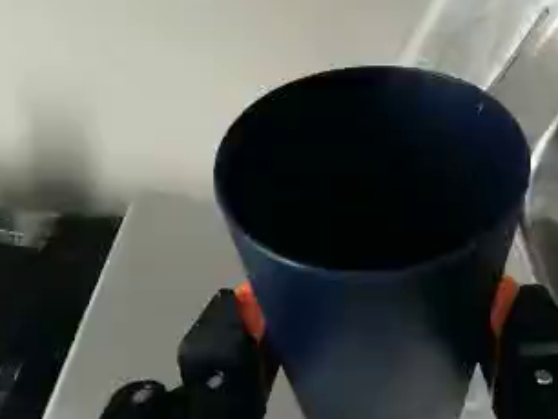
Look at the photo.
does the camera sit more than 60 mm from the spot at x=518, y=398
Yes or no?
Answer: Yes
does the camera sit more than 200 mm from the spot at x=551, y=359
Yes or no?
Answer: No
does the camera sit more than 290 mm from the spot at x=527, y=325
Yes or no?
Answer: No
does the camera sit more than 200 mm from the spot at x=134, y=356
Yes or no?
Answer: Yes
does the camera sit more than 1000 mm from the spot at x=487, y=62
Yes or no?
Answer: No
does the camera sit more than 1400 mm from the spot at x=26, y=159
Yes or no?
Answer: No
